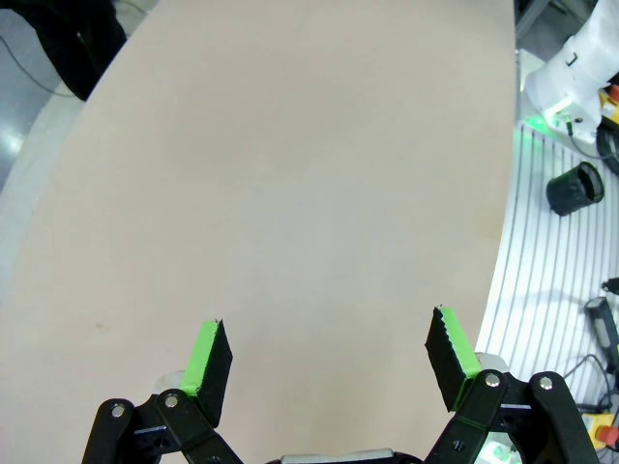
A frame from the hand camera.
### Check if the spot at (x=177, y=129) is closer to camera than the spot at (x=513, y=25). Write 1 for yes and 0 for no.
1

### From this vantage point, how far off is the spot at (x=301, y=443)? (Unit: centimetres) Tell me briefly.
The distance from the camera to the spot at (x=301, y=443) is 34.8 cm.

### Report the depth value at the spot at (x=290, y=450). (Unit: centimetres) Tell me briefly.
In this image, the depth of the spot at (x=290, y=450) is roughly 34.6 cm.

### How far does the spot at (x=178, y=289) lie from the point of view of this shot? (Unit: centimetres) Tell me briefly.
The camera sees the spot at (x=178, y=289) at a depth of 37.8 cm.

